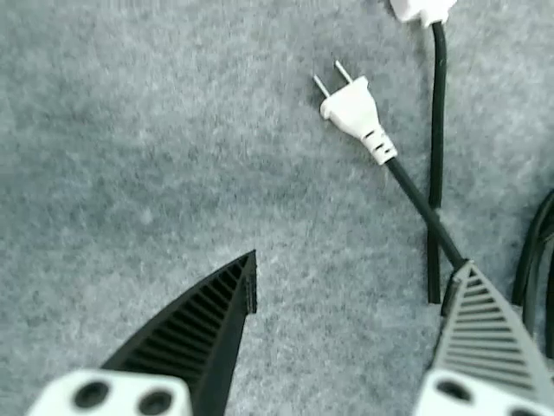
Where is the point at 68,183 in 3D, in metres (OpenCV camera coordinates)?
(-0.096, -0.012, 0.181)

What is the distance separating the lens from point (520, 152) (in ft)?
0.62

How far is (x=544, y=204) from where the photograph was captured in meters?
0.18

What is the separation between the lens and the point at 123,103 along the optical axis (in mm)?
186

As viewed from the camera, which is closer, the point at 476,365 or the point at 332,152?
the point at 476,365

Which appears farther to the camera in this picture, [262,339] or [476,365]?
[262,339]

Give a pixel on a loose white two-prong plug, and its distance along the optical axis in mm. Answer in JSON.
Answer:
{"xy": [354, 111], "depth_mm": 176}

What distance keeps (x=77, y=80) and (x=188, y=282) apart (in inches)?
4.31

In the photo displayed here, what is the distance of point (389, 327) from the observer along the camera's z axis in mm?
178

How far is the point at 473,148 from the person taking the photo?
0.19 meters

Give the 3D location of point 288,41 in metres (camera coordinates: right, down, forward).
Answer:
(0.006, -0.082, 0.192)

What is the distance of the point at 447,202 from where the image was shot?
185 millimetres

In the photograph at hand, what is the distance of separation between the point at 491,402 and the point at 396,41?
171 mm

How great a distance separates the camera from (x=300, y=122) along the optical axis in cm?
18.7

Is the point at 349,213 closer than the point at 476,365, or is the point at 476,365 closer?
the point at 476,365

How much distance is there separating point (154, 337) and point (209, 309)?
1.7 centimetres

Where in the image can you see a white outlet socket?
(420, 8)

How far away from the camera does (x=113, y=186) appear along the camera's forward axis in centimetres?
18.1

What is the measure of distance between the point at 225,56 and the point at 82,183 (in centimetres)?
9.0
